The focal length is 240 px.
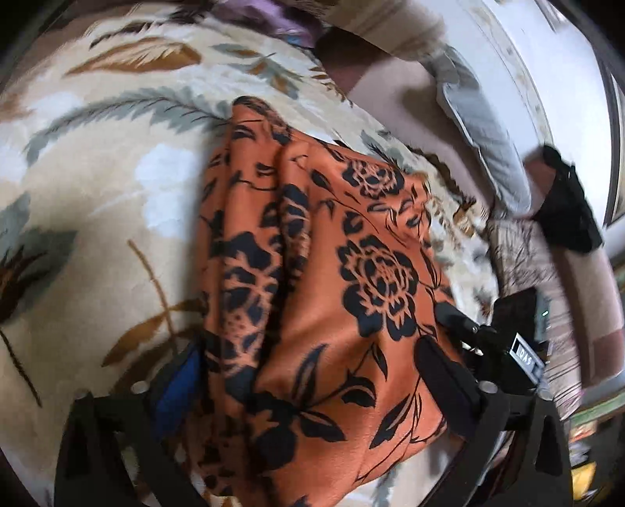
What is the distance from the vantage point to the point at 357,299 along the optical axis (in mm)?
120

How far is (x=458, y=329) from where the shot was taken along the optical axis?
168 mm

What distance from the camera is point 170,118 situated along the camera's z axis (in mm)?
145

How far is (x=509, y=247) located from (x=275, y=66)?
856 millimetres

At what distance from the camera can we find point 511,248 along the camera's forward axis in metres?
0.62

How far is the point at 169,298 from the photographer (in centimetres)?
11.5

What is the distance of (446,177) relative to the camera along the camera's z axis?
0.52 metres

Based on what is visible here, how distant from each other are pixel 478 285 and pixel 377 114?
46.0 cm

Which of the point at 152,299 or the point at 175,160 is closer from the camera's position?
the point at 152,299

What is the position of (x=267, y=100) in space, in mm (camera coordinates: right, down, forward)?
(-52, -198, 230)

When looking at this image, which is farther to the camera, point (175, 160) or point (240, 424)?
point (175, 160)

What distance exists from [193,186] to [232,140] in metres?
0.04

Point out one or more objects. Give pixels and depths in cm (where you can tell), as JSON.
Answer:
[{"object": "grey pillow", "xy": [481, 133], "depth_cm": 39.3}, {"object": "cream leaf-patterned blanket", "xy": [98, 187]}]

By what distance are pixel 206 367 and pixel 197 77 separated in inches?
10.68

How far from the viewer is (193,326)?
0.12 metres

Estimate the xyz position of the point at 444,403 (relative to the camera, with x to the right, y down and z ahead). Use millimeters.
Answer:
(54, 54, 75)

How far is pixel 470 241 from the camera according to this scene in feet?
1.92

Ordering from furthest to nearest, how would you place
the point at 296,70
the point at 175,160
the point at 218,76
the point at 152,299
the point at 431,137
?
1. the point at 431,137
2. the point at 296,70
3. the point at 218,76
4. the point at 175,160
5. the point at 152,299
